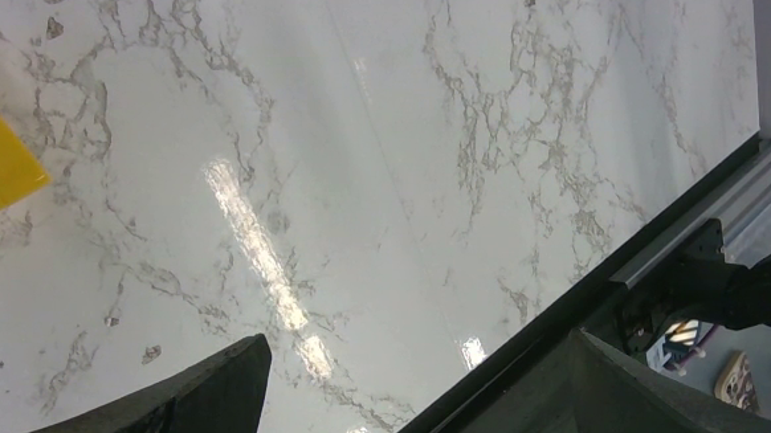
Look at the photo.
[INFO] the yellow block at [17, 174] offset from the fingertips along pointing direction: 5.4 centimetres
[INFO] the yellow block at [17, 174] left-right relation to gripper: Left
